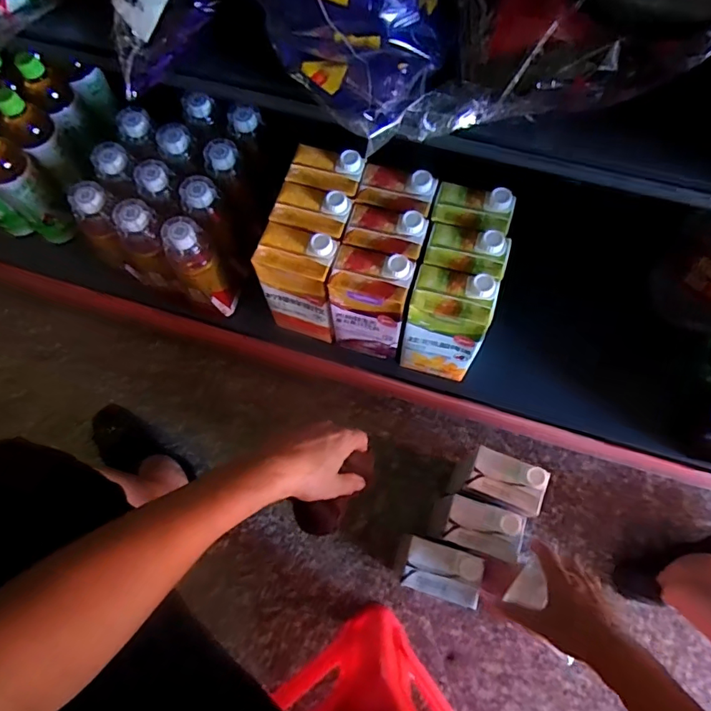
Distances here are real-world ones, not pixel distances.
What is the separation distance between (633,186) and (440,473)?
552 millimetres

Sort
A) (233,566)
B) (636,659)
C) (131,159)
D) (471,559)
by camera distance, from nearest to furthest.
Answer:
(636,659), (471,559), (131,159), (233,566)

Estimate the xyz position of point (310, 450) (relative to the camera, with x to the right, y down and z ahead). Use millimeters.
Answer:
(-39, 83, 431)

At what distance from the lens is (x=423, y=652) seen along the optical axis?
732 millimetres

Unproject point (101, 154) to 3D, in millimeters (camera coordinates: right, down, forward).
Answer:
(-352, -279, 689)

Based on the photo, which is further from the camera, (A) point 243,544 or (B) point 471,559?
(A) point 243,544

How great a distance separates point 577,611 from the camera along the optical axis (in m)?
0.45

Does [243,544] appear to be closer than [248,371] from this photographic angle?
Yes

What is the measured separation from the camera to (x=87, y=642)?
307mm

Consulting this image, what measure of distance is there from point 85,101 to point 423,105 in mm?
759

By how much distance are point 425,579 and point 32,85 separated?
0.94 meters

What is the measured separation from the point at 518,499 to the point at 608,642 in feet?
0.69

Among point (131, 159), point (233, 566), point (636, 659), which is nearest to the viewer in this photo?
point (636, 659)

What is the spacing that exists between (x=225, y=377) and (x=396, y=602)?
1.518ft

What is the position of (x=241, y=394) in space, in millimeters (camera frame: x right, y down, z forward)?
(-200, 68, 865)

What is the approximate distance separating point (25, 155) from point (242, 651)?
0.82m

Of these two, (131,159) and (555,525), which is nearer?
(131,159)

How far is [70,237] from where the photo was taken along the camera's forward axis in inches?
35.88

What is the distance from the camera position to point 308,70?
36.1 centimetres

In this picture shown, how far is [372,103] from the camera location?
35.5 centimetres

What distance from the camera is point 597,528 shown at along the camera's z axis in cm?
79.5

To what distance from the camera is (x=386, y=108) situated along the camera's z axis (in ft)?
1.17

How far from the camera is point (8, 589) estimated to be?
0.31 meters
